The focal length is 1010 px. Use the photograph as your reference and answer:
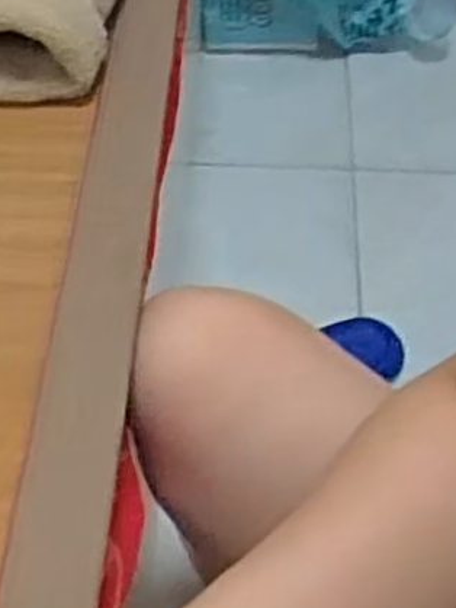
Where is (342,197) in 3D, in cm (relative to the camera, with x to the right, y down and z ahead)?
(15.0, -14.2, 133.5)

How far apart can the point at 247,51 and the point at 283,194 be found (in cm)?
25.7

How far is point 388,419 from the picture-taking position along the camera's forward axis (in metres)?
0.440

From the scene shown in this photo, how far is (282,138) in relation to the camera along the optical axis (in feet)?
4.394

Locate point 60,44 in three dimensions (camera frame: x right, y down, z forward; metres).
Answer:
(-0.110, -0.170, 0.642)

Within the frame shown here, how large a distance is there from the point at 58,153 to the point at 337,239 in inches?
29.37

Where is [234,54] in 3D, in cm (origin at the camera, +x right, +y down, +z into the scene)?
(1.0, -36.2, 143.8)

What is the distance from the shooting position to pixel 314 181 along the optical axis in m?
1.321

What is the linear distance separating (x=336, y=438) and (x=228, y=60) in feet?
3.175

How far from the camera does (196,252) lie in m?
1.316

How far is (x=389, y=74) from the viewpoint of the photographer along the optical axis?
4.720 feet

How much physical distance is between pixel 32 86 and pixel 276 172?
0.674 m

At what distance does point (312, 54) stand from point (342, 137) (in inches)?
6.63

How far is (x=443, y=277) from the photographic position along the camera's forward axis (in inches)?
54.03

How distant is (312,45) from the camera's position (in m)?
1.435

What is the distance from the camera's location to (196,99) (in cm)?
136.8

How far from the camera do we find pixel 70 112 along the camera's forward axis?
669 mm
